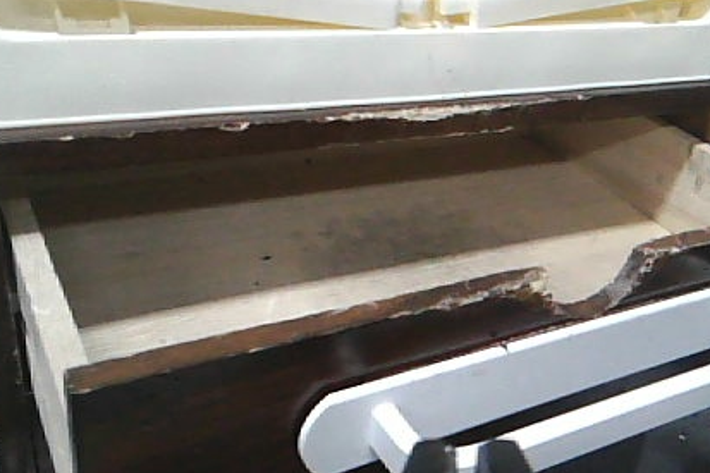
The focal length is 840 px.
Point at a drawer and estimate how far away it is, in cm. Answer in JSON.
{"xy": [219, 281], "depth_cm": 34.9}
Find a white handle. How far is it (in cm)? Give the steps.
Pixel: (360, 423)
Opposite edges: (536, 336), (570, 457)
Apparent size = √((570 - 536)² + (457 - 336)²) = 126 px
True size ≈ 3.8 cm
Depth = focal length · true size / apparent size = 840 · 3.8 / 126 = 25.3 cm
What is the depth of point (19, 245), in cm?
26.2
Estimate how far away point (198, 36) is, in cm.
27.6
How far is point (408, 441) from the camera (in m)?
0.230
